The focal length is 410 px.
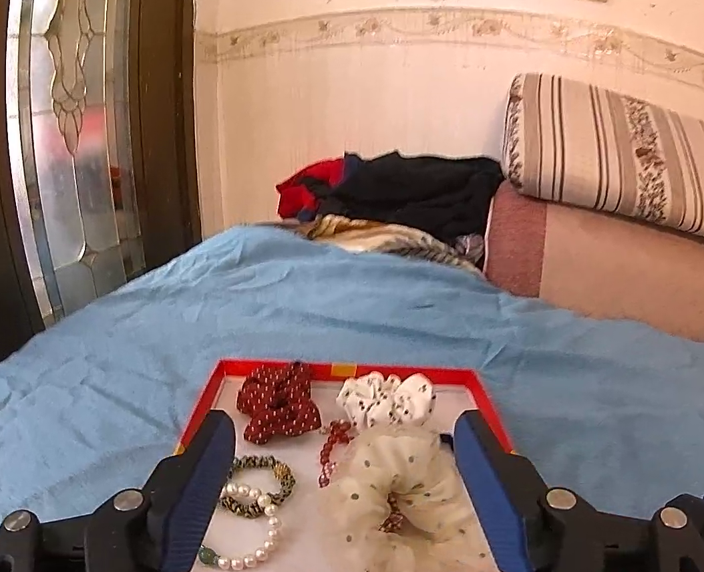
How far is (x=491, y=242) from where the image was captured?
750 millimetres

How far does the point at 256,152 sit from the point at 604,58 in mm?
995

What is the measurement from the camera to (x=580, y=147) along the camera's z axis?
1.975 feet

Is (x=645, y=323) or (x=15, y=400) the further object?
(x=645, y=323)

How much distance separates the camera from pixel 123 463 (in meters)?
0.29

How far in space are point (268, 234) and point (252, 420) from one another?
49.1 cm

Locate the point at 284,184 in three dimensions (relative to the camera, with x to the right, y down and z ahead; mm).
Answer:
(-177, -267, 1049)

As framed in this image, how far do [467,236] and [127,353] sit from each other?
63.1 centimetres

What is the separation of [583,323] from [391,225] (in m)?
0.39

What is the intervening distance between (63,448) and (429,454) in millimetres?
323

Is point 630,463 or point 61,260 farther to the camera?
point 61,260

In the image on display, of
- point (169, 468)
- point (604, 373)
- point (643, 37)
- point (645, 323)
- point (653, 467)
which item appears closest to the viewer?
point (169, 468)

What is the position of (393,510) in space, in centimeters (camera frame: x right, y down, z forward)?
(2.6, 14.1, 23.1)

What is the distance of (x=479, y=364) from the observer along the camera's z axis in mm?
466

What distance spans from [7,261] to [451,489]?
2.991 ft

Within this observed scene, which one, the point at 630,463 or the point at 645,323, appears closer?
the point at 630,463

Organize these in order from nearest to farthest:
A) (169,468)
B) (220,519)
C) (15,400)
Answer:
(169,468)
(220,519)
(15,400)

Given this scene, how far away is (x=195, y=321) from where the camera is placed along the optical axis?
53.3cm

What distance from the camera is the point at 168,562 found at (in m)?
0.06

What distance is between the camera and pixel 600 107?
2.084ft

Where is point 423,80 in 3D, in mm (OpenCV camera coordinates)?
(178, -511, 917)

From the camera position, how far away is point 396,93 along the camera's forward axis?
95.6 cm

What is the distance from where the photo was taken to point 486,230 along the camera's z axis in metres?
0.78
